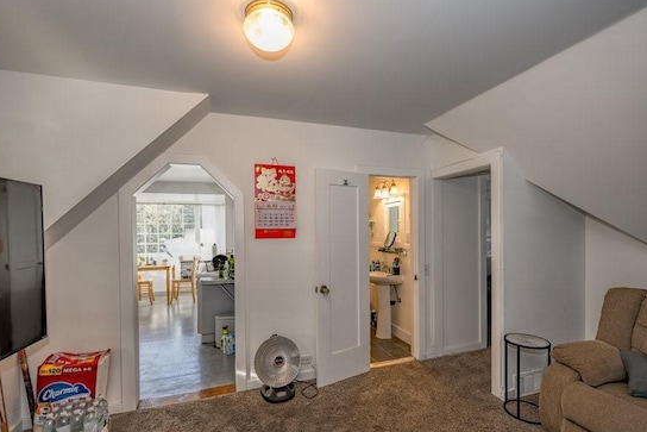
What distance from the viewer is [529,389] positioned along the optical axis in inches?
103

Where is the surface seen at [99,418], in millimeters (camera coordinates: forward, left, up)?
(2022, 1479, -1337)

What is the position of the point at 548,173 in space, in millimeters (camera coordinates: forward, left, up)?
(2478, -1774, 331)

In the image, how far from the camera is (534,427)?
2.14 m

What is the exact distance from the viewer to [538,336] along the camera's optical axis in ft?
8.97

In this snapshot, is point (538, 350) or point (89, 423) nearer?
point (89, 423)

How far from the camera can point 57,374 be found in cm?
214

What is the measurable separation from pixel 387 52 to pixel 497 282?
79.4 inches

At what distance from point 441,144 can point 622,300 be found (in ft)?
6.60

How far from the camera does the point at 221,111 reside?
2767mm

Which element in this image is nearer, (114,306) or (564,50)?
(564,50)

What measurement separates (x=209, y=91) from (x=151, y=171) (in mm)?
840

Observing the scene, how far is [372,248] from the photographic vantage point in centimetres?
473

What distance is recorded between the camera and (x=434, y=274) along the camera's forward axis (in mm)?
3438

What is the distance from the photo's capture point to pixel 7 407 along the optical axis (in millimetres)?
2072

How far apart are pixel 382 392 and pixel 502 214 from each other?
72.3 inches

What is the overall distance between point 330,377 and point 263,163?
2056mm

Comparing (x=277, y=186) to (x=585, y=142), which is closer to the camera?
(x=585, y=142)

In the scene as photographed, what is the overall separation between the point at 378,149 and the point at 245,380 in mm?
2591

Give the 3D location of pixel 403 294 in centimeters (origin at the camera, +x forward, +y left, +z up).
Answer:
(409, -106, -104)

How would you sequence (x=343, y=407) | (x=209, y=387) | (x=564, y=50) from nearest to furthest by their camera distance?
(x=564, y=50) → (x=343, y=407) → (x=209, y=387)

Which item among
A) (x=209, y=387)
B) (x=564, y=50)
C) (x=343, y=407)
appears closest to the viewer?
(x=564, y=50)

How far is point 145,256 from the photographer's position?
7.42 m
